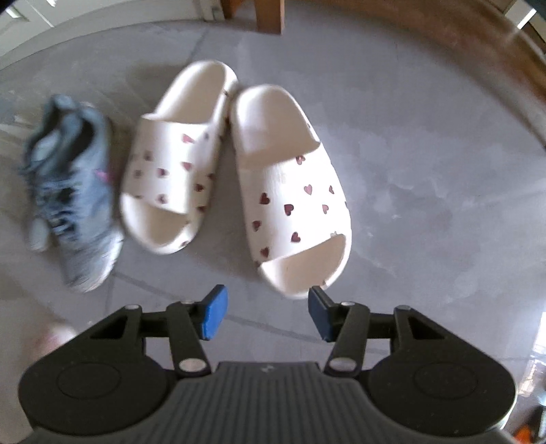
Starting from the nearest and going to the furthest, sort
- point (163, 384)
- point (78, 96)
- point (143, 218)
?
1. point (163, 384)
2. point (143, 218)
3. point (78, 96)

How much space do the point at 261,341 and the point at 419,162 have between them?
0.341m

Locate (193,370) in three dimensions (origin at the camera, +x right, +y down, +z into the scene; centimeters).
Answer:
(-1.9, 3.4, 5.4)

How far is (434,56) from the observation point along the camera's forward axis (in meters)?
0.337

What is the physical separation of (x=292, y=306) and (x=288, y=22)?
1.562 feet

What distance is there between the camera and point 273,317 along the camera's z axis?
0.306 meters

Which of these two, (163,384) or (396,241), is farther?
(396,241)

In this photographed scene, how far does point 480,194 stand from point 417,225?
0.535 ft

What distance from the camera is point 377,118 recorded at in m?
0.339

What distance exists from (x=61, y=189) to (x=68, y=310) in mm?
225

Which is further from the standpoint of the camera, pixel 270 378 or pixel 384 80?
pixel 384 80

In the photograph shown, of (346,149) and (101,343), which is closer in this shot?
(101,343)

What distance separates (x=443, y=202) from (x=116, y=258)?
1.604ft

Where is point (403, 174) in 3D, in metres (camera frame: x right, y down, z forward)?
(0.193, -0.084, 0.333)

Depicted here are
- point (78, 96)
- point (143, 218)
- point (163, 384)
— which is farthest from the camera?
point (78, 96)

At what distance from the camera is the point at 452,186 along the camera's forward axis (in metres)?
0.329

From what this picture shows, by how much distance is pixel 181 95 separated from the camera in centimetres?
29.0

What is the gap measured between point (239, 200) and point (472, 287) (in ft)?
1.269

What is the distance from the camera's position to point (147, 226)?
0.285m

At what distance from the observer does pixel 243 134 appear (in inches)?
11.17

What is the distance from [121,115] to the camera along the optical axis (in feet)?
1.147

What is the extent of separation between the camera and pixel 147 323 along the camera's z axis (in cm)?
8.3

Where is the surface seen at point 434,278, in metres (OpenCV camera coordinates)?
(0.236, 0.068, 0.314)
